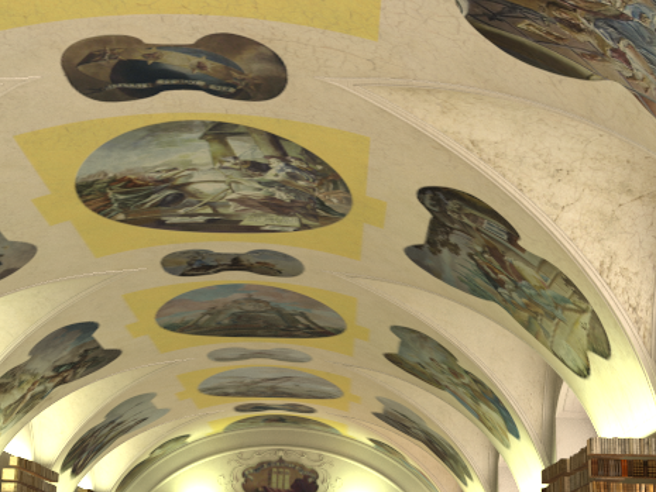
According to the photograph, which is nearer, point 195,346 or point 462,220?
point 462,220

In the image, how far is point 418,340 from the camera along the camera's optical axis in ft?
76.5

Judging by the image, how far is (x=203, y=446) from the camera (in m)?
39.8

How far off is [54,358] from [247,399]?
11347 mm

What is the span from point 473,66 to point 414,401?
18.1 meters

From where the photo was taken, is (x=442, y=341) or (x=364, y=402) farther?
(x=364, y=402)

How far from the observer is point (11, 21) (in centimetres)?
1224

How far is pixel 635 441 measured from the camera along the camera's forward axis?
14.3m

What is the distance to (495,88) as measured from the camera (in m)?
12.2

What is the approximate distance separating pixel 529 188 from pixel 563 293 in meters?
2.15

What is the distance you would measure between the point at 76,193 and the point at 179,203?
1654 mm

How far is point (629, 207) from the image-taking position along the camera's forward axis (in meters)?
14.3

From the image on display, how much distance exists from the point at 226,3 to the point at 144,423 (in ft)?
76.4

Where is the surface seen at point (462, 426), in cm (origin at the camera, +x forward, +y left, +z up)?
(2962, -316, -427)

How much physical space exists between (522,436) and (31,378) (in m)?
9.52

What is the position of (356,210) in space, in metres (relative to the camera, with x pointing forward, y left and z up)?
(17.47, -0.38, 0.48)

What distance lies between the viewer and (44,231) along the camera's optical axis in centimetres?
1803

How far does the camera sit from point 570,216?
1443 cm

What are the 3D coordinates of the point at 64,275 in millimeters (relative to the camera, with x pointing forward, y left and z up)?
(20151, 4296, -479)

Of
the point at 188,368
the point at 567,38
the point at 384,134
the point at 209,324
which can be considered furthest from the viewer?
the point at 188,368

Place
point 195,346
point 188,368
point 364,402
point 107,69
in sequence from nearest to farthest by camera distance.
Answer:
point 107,69, point 195,346, point 188,368, point 364,402

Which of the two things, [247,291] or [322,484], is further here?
[322,484]

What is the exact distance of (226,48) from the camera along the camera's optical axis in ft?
42.9
